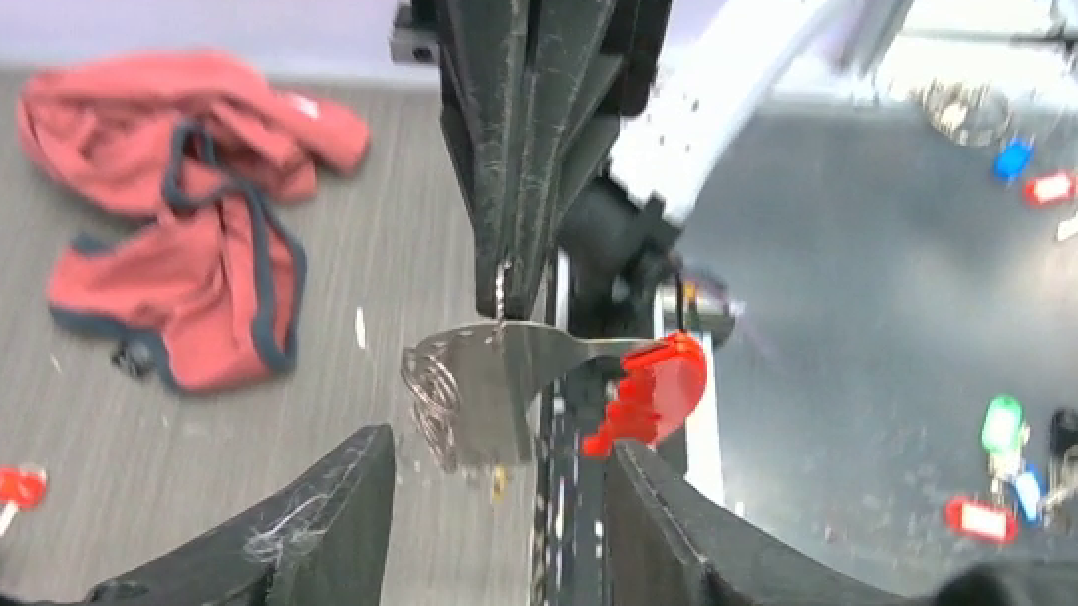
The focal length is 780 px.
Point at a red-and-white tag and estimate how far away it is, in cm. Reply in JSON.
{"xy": [971, 517], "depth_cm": 56.3}
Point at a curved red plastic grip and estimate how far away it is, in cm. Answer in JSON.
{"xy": [670, 361], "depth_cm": 21.8}
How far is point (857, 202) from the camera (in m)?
0.70
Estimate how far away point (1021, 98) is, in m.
0.77
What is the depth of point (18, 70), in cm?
78.1
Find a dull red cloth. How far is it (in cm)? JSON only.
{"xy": [178, 142], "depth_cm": 63.2}
